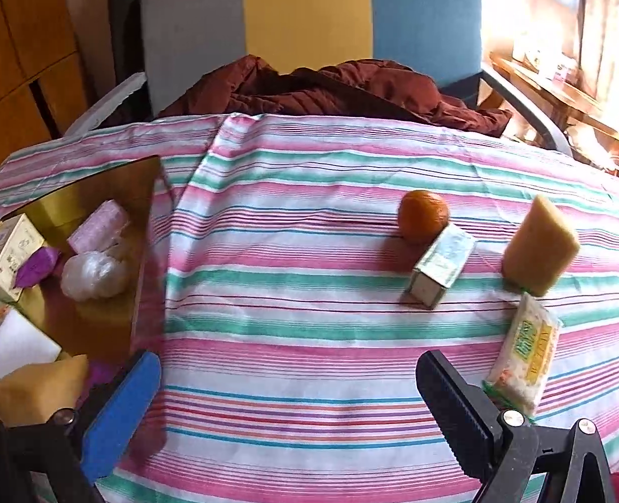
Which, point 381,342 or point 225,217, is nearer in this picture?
point 381,342

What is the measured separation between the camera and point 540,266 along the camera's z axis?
21.0 centimetres

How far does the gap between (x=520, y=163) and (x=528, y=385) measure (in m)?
0.35

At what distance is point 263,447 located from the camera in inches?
6.26

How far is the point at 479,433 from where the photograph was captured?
0.06 metres

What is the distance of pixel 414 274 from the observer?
0.22 metres

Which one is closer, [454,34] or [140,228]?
[140,228]

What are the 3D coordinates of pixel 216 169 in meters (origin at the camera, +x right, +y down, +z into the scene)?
(-0.112, -0.100, 0.355)

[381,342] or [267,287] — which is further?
[267,287]

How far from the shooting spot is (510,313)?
8.75 inches

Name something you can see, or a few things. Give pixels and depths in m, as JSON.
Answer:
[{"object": "tan sponge", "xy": [539, 246], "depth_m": 0.203}]

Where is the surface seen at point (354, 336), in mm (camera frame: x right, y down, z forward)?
(33, 60, 212)

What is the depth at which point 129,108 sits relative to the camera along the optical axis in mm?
901

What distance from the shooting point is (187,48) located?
2.535ft

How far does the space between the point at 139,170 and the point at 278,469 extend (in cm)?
30.5

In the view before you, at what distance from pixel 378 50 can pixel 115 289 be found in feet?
2.99

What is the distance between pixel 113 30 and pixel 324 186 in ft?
3.72

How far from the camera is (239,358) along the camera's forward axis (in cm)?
19.9
